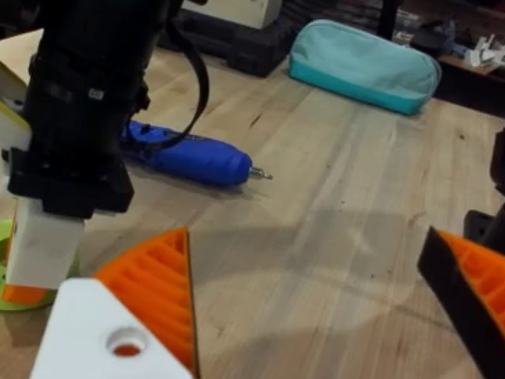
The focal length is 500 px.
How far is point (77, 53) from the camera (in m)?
0.243
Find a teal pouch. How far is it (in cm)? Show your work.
Pixel: (349, 62)
Edge pixels: (294, 43), (435, 90)
Size in the image = sqrt((435 - 294)^2 + (90 - 43)^2) = 149 px
Physical size ≈ 23.5 cm
Depth = focal length * physical size / size in the image = 500 * 23.5 / 149 = 78.9 cm
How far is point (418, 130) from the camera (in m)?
0.754
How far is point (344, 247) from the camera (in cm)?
47.9
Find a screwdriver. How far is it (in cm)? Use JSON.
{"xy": [204, 160], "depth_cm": 50.8}
